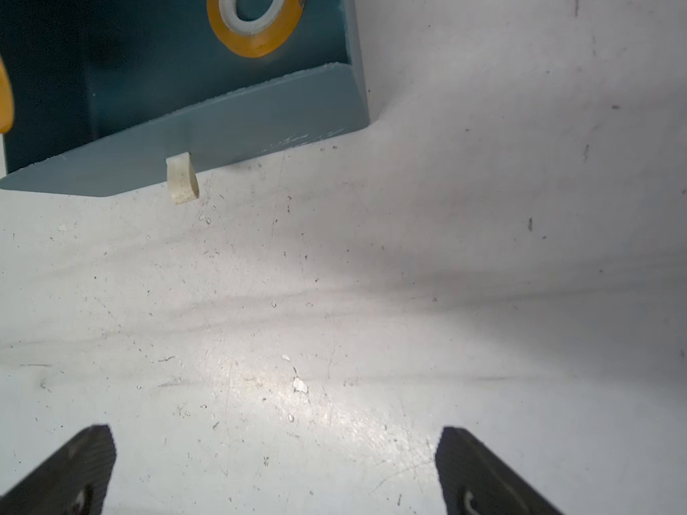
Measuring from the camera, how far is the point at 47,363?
22.4cm

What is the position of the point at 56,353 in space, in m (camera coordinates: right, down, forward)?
(-0.216, 0.068, 0.222)

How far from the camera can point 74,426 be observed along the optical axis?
8.65 inches

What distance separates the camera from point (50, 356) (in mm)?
223

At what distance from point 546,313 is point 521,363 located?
0.072 ft

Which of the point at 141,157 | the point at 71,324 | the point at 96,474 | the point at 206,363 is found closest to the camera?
the point at 96,474

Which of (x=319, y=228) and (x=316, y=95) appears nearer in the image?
(x=316, y=95)

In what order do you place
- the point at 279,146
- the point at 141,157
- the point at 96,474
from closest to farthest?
1. the point at 96,474
2. the point at 141,157
3. the point at 279,146

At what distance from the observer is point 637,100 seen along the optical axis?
154 mm

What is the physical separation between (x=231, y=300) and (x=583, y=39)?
0.634ft

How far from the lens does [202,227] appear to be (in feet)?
0.635

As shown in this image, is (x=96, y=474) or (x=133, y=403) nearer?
(x=96, y=474)

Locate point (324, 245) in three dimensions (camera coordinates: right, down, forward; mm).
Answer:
(-11, -6, 179)

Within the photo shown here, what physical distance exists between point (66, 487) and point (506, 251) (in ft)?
0.557

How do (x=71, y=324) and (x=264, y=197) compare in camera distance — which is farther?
(x=71, y=324)

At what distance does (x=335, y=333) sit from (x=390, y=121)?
0.102 m

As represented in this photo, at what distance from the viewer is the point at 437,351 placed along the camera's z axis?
170mm

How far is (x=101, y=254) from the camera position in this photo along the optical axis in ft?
0.690

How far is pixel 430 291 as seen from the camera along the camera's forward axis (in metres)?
0.170

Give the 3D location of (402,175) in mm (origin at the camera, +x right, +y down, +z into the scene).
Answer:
(26, -37, 171)

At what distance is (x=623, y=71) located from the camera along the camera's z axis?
0.507 ft

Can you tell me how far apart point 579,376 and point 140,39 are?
0.945ft

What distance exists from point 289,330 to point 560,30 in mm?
172
